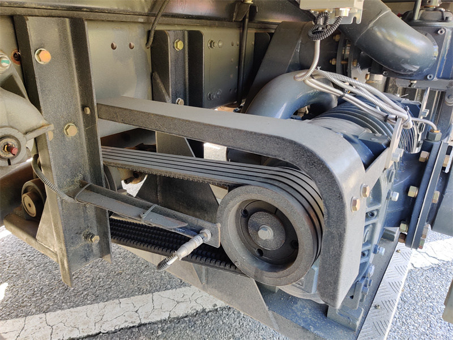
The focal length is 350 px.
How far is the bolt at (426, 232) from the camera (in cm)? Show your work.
Endpoints: (427, 224), (423, 239)
Actual size ~ 3.5 cm
Apparent size = sqrt((427 - 423)**2 + (239 - 224)**2) = 16 px
Depth = focal length * actual size / apparent size = 350 * 3.5 / 16 = 76.6 cm
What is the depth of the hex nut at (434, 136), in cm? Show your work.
Endpoints: (426, 135), (441, 135)
Actual size ~ 3.5 cm
Apparent size = 441 - 426 = 15 px
Depth = focal length * actual size / apparent size = 350 * 3.5 / 15 = 81.7 cm
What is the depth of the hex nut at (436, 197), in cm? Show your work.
Endpoints: (437, 190), (434, 203)
Actual size ~ 2.9 cm
Apparent size = sqrt((437 - 434)**2 + (203 - 190)**2) = 13 px
Depth = focal length * actual size / apparent size = 350 * 2.9 / 13 = 78.1 cm
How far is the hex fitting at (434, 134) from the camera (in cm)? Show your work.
Endpoints: (426, 135), (441, 135)
Actual size ~ 3.5 cm
Apparent size = 441 - 426 = 15 px
Depth = focal length * actual size / apparent size = 350 * 3.5 / 15 = 81.7 cm
